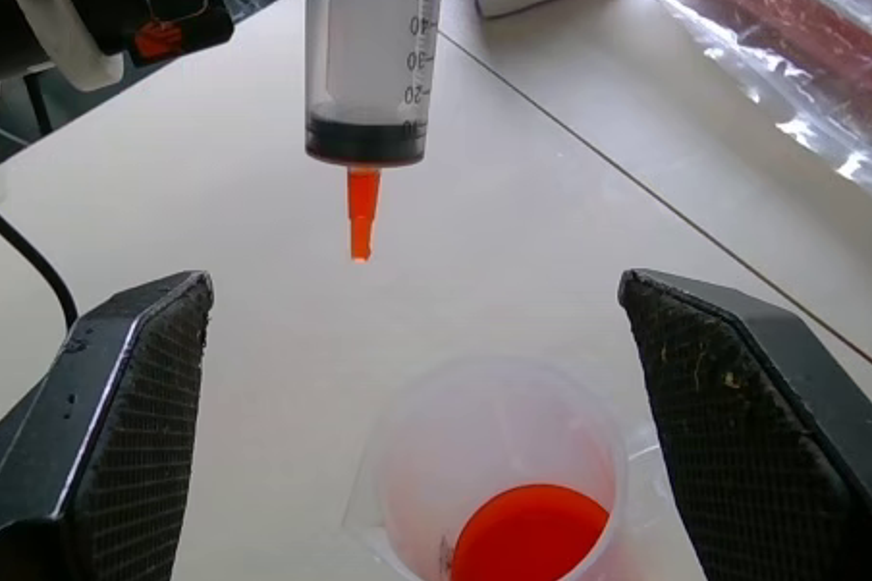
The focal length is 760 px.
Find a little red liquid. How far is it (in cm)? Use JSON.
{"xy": [531, 533], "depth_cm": 26.0}
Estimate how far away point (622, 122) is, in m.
0.387
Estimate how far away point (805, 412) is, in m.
0.064
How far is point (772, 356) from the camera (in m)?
0.069
